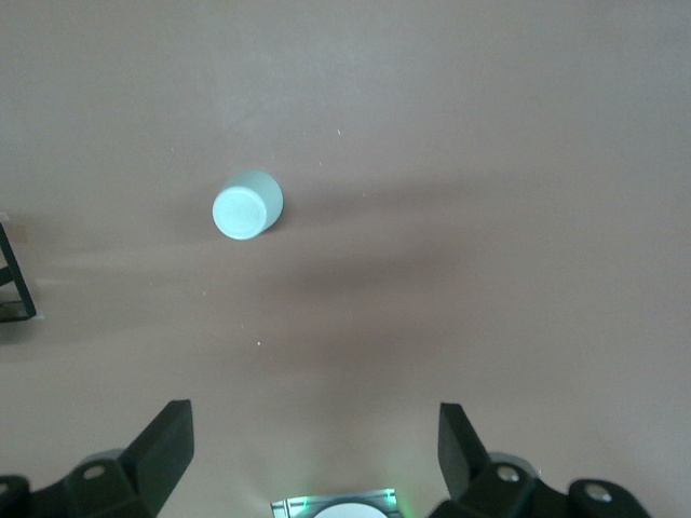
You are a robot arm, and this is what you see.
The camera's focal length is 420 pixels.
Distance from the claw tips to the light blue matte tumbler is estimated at 30.5 centimetres.
